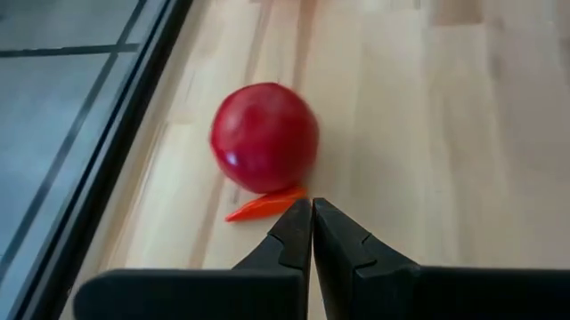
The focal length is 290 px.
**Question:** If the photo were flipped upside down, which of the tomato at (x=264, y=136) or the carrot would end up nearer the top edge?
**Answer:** the carrot

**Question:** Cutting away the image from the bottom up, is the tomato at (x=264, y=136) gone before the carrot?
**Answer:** no

